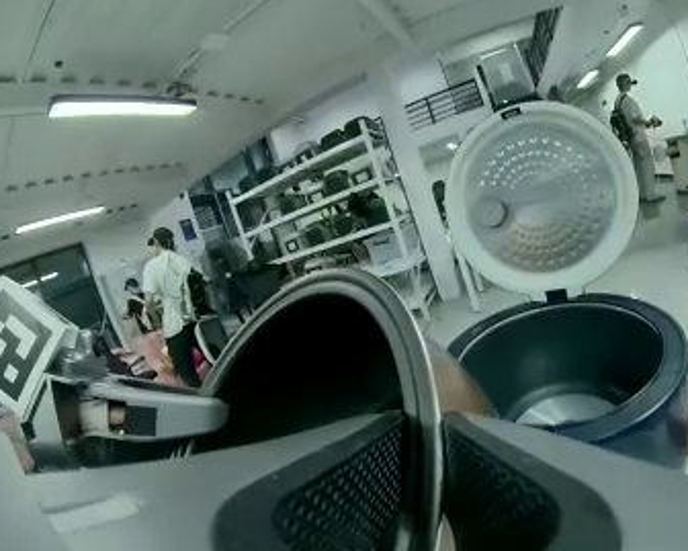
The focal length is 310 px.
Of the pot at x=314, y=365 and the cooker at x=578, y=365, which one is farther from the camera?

I think the cooker.

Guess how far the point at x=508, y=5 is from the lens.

Approximately 206.9cm.

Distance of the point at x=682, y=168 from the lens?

The depth is 213.8cm.

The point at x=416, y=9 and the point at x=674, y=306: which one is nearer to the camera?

Should be the point at x=674, y=306.

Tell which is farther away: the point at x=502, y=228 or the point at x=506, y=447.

The point at x=502, y=228 is the farther one.

